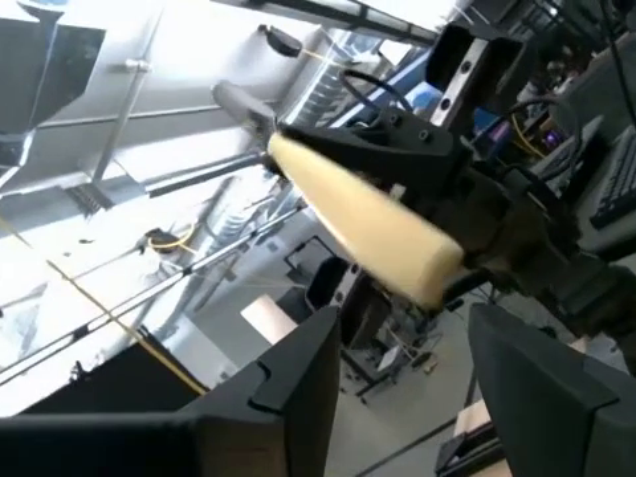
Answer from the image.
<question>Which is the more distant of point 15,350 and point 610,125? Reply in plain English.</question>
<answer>My answer is point 15,350.</answer>
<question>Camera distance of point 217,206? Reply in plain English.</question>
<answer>Looks like 4822 millimeters.</answer>
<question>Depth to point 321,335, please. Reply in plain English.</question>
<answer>Roughly 87 millimeters.</answer>
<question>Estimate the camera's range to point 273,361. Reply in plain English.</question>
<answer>It's 76 millimeters away.</answer>
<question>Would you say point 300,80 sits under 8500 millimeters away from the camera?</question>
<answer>yes</answer>
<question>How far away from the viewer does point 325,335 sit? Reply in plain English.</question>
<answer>Somewhere near 87 millimeters.</answer>
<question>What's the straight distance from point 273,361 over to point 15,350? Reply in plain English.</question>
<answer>Around 4369 millimeters.</answer>
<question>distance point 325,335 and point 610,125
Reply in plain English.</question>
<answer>1344 millimeters</answer>
